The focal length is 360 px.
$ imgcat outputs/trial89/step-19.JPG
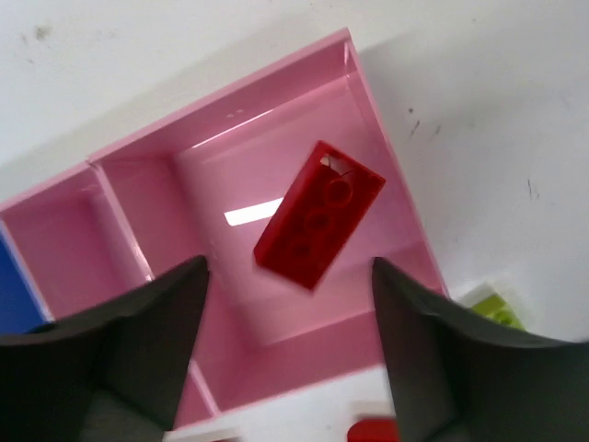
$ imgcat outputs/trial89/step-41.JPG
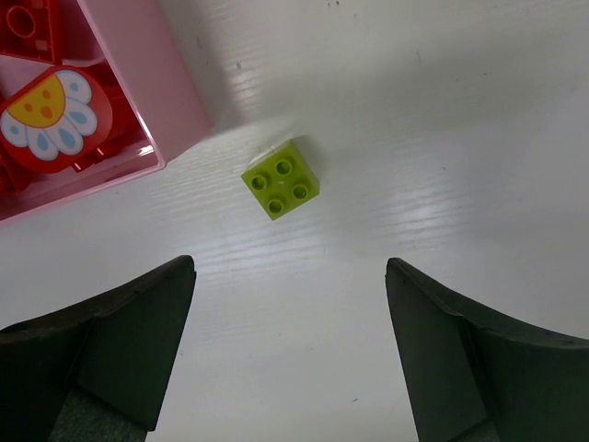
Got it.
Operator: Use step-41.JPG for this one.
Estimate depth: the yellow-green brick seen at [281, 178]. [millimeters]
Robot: around 196 mm
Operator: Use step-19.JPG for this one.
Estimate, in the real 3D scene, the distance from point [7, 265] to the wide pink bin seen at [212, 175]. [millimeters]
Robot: around 179 mm
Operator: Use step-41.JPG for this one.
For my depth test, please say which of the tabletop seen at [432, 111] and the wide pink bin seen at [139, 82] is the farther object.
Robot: the tabletop
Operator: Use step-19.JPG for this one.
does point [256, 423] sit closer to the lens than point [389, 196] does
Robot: no
